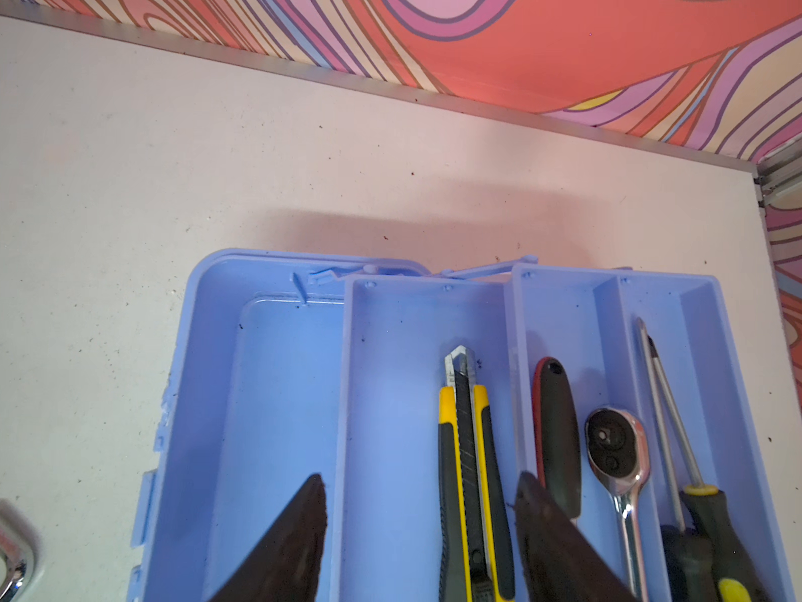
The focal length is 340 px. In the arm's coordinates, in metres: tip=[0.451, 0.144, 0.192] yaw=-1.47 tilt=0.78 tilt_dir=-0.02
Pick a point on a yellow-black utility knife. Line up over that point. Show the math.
Yellow-black utility knife: at (465, 458)
Spot straight below the gripper: (390, 453)
Error right in the picture ≈ 0.041 m
Error up in the picture ≈ -0.002 m
Picture right, in the arm's axes = (cos(yaw), sin(yaw)) = (cos(-1.47), sin(-1.47)) = (0.101, -0.995)
Picture up, in the arm's axes = (-sin(yaw), cos(yaw)) = (0.995, 0.101)
Move = error right · picture right + error up · picture up = 0.041 · (0.101, -0.995) + (-0.002) · (0.995, 0.101) = (0.002, -0.041) m
New position = tip + move = (0.451, 0.144) + (0.002, -0.041) = (0.453, 0.103) m
Length of the move = √(0.002² + (-0.041)²) = 0.041 m
Already lined up (within 0.02 m)? 0.041 ≥ 0.02, so no
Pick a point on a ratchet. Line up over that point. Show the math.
Ratchet: at (615, 453)
Spot straight below the gripper: (390, 453)
Error right in the picture ≈ 0.102 m
Error up in the picture ≈ 0.003 m
Picture right, in the arm's axes = (cos(yaw), sin(yaw)) = (cos(-1.47), sin(-1.47)) = (0.101, -0.995)
Picture up, in the arm's axes = (-sin(yaw), cos(yaw)) = (0.995, 0.101)
Move = error right · picture right + error up · picture up = 0.102 · (0.101, -0.995) + 0.003 · (0.995, 0.101) = (0.013, -0.101) m
New position = tip + move = (0.451, 0.144) + (0.013, -0.101) = (0.464, 0.043) m
Length of the move = √(0.013² + (-0.101)²) = 0.102 m
Already lined up (within 0.02 m)? 0.102 ≥ 0.02, so no
